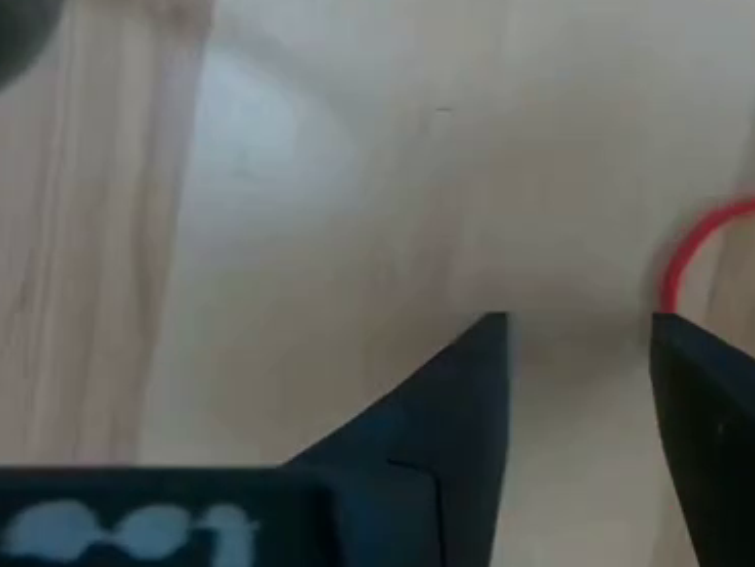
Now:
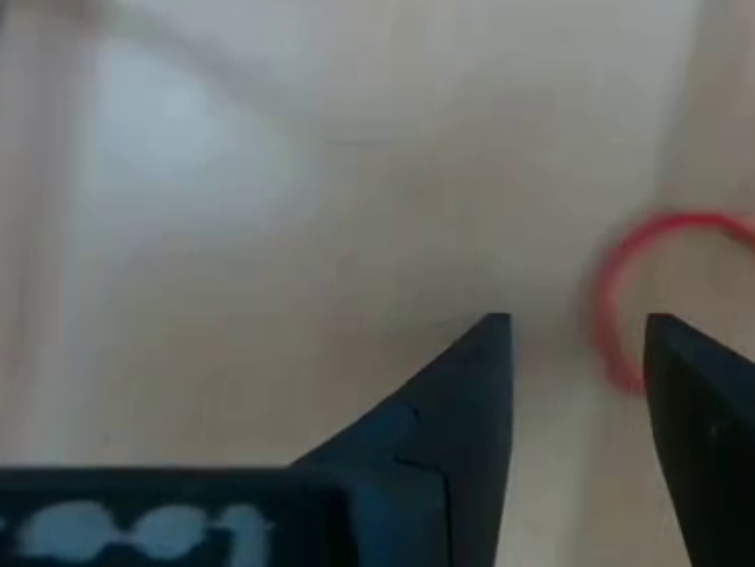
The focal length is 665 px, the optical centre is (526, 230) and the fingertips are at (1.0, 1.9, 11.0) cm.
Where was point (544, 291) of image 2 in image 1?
[611, 277]
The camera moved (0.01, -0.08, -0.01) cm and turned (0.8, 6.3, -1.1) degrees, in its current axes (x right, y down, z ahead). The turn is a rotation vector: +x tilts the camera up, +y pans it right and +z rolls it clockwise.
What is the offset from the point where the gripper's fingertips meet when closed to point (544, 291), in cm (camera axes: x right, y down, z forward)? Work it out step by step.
Match in image 1: (611, 277)
Lens distortion: small
Without the rotation = (611, 277) rotated by (-0.8, -6.3, 1.1) degrees = (536, 287)
Shift in x = 536 - 544 = -8 px, too small to triangulate
Depth ~ 11.0 cm
Right of the camera = (x - centre x) * depth / focal length = (544 - 526) * 11.0 / 665 = 0.3 cm
Down from the camera = (y - centre y) * depth / focal length = (291 - 230) * 11.0 / 665 = 1.0 cm
From the fingertips = (right, down, depth) - fingertips = (0.3, 1.0, 11.0) - (1.0, 1.9, 11.0) = (-0.7, -0.9, 0.0) cm
Would closing now pinch that exact spot? yes
